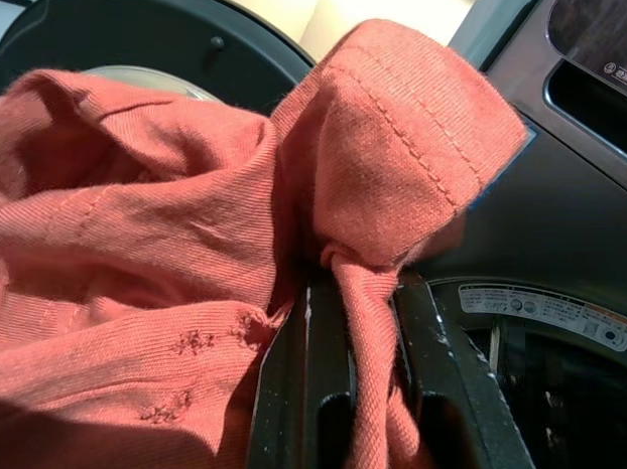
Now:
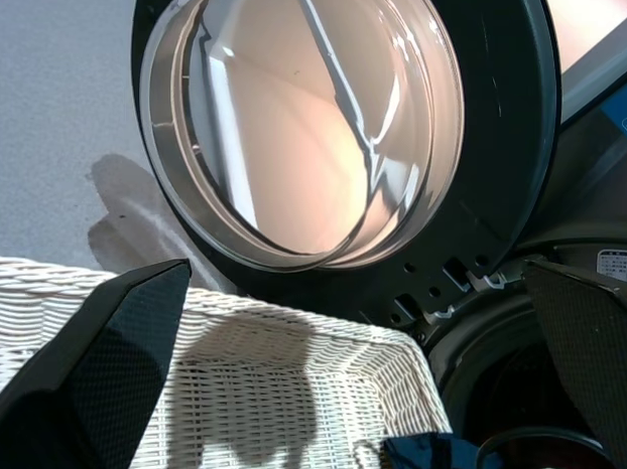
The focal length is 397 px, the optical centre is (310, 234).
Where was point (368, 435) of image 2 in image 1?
out of view
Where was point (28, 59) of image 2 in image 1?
out of view
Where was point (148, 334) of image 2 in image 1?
on the gripper
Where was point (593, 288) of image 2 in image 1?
on the gripper
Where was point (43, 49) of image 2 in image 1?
out of view
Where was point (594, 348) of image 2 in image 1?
on the gripper
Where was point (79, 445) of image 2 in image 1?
on the gripper
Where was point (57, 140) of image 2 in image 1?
out of view
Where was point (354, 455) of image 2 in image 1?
out of view
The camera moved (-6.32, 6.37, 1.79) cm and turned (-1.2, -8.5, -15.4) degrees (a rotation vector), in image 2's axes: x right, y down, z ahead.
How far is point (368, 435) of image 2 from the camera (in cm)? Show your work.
In image 1: out of view, so can't triangulate
Depth ≈ 37.1 cm
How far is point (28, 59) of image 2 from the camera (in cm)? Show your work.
In image 1: out of view, so can't triangulate
Depth ≈ 75.0 cm
